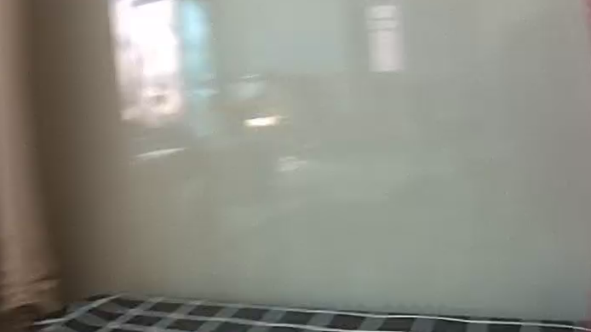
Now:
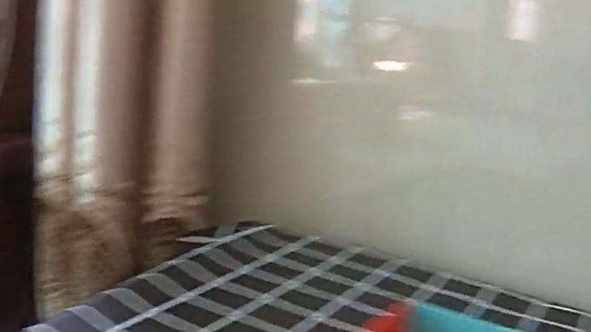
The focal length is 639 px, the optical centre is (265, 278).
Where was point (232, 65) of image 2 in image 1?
[61, 150]
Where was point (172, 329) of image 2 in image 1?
out of view
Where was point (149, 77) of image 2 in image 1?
out of view
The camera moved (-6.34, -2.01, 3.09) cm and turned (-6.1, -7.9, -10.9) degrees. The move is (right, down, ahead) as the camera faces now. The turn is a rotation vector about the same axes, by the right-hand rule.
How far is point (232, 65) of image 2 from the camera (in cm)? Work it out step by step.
In image 1: (61, 150)
Lens distortion: too large to triangulate
Depth ≈ 66.3 cm
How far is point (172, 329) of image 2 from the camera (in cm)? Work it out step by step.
In image 1: out of view, so can't triangulate
Depth ≈ 42.3 cm
